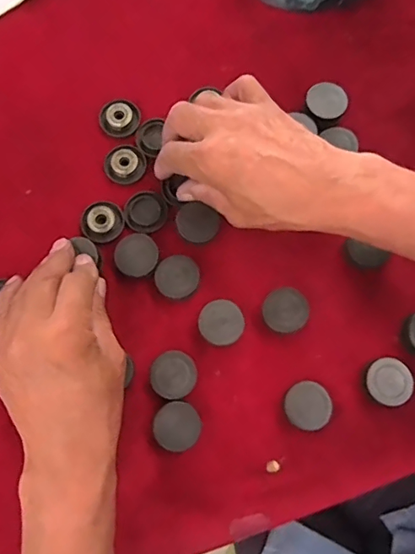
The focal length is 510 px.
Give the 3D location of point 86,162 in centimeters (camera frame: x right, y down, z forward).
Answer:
(-9.8, -9.3, 40.3)

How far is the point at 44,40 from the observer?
421 millimetres

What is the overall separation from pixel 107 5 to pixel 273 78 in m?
0.16

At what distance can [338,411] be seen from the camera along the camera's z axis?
36.9 cm

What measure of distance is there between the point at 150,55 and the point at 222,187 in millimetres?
180

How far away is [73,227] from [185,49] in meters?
0.18

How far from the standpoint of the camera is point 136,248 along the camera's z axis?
376 millimetres

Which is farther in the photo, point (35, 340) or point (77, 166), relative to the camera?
point (77, 166)

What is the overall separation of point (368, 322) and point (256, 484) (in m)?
0.14

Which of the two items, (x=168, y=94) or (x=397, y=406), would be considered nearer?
(x=397, y=406)

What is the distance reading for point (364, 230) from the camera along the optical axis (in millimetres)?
309

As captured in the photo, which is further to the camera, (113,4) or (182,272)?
(113,4)

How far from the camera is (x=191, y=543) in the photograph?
1.161 ft

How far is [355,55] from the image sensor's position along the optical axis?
1.383ft

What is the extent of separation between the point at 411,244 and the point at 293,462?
0.17m

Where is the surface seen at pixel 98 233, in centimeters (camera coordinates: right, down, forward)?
(-8.5, -3.4, 38.8)

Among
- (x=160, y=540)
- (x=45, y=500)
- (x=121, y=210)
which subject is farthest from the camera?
(x=121, y=210)

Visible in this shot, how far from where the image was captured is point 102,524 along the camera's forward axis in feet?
0.98

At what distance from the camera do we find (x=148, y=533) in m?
0.35

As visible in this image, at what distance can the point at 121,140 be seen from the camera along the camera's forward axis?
411 millimetres

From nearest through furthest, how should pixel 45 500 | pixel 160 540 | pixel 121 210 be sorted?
pixel 45 500
pixel 160 540
pixel 121 210

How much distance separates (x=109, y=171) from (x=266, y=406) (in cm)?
21.4

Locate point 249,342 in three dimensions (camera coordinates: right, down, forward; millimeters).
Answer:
(30, 48, 374)
